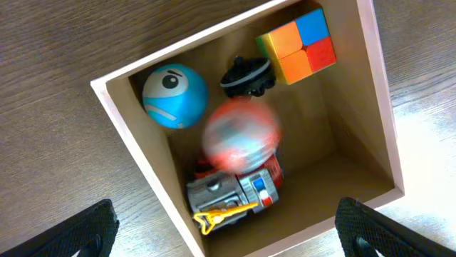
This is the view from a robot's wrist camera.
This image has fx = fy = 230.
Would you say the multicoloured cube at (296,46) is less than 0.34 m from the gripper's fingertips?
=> Yes
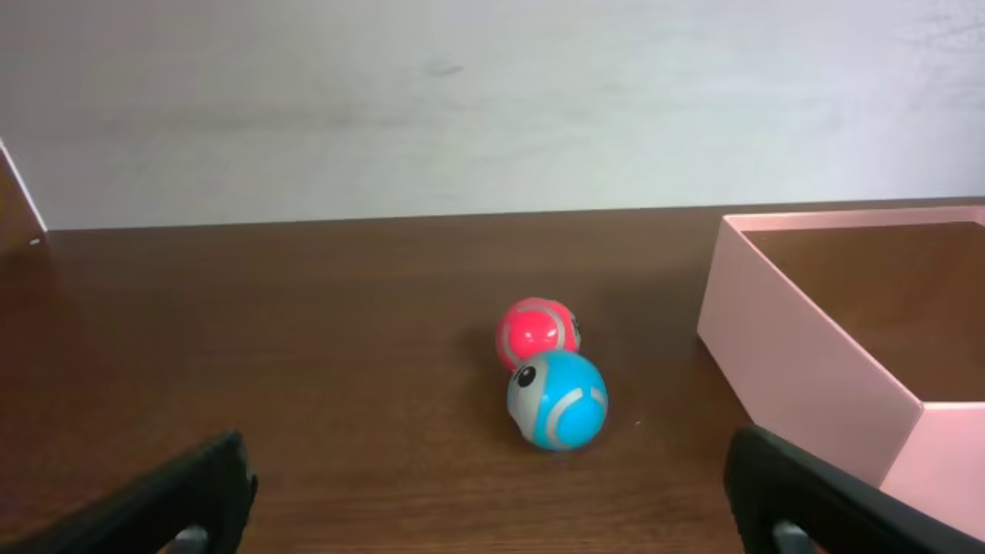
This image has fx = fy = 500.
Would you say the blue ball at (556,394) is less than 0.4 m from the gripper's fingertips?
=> Yes
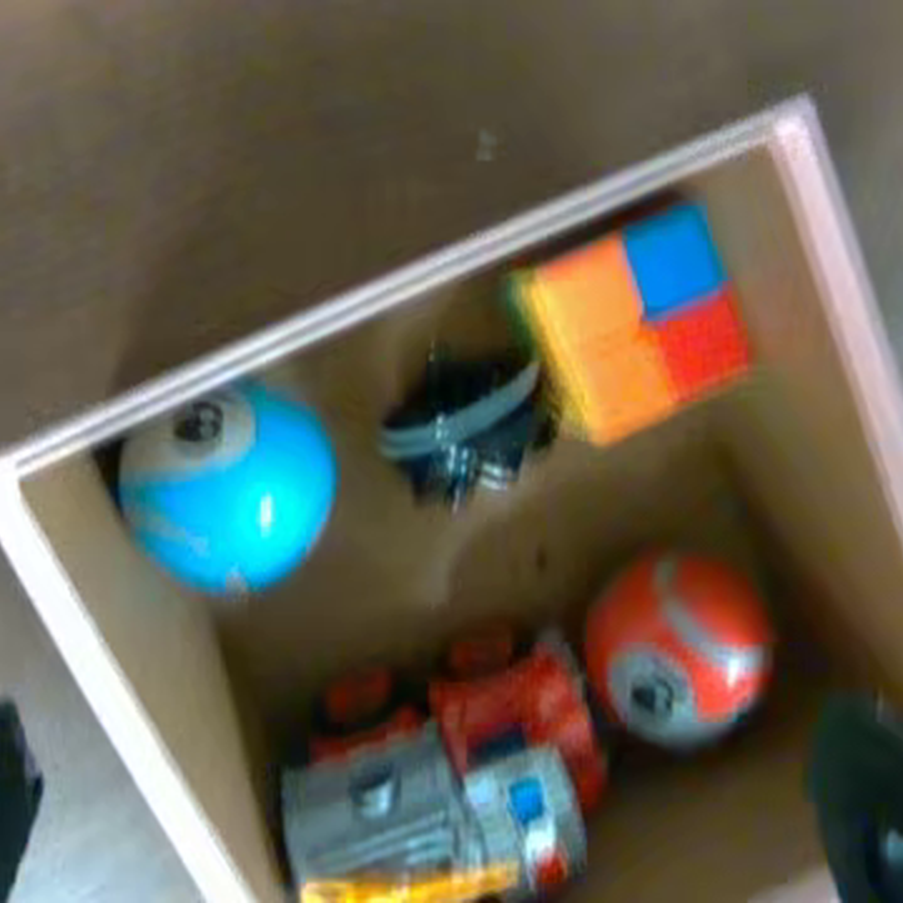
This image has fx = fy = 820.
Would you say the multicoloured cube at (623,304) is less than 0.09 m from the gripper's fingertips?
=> No
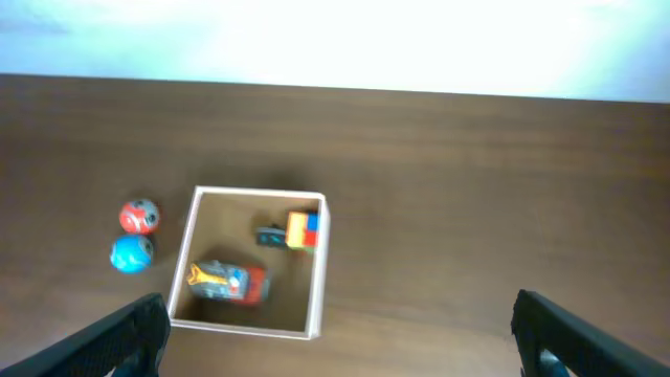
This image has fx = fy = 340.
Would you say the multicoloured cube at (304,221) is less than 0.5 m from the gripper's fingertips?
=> Yes
